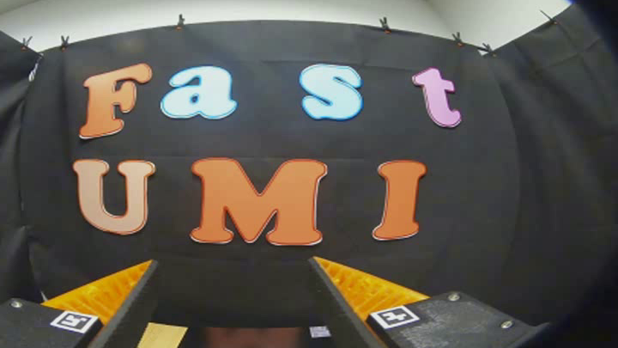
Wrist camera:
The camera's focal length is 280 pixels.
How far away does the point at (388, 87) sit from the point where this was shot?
92.2 cm
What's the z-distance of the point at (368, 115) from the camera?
89.1 cm
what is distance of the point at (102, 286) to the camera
9.2 cm
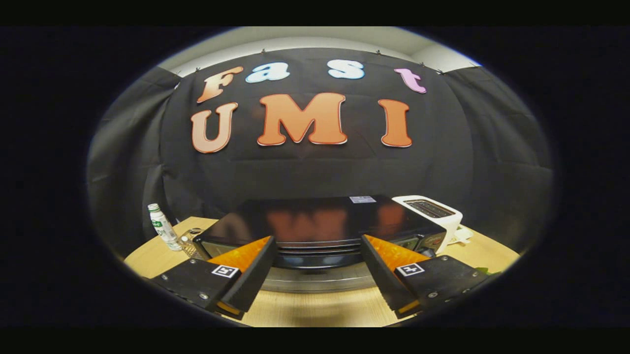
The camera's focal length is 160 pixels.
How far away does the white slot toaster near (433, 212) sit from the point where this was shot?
35.1 cm
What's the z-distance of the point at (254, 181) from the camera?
70.7 cm
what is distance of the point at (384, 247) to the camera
12.2 cm
